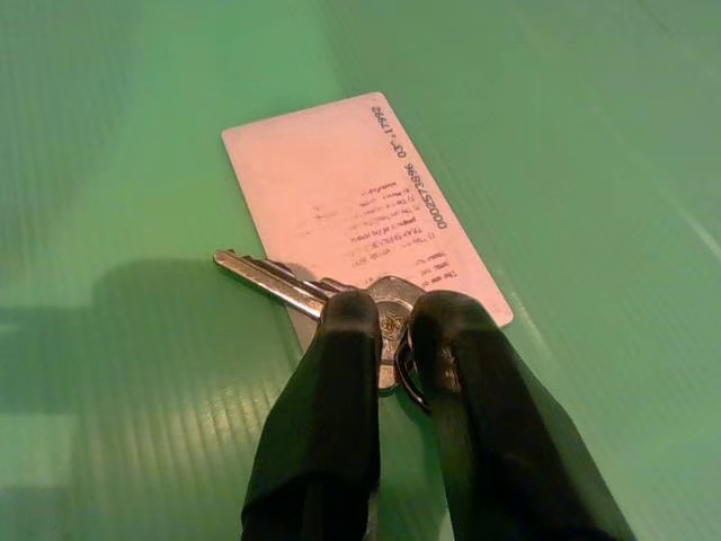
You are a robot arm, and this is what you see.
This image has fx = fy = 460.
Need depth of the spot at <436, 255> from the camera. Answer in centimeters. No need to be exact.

13

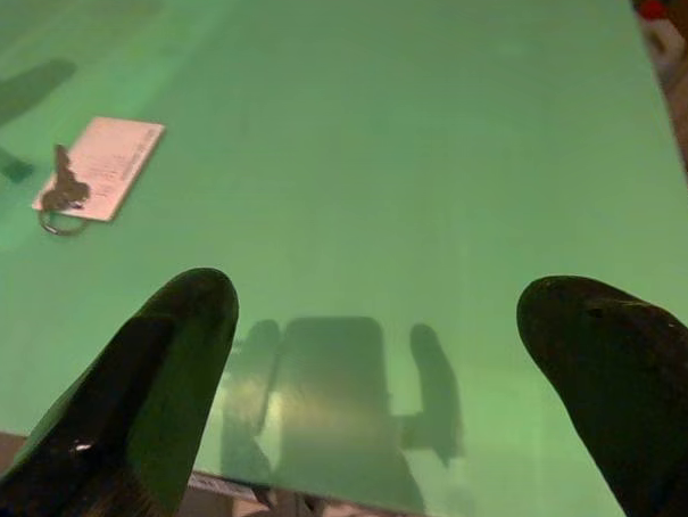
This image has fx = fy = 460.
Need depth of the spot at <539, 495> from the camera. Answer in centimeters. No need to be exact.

20

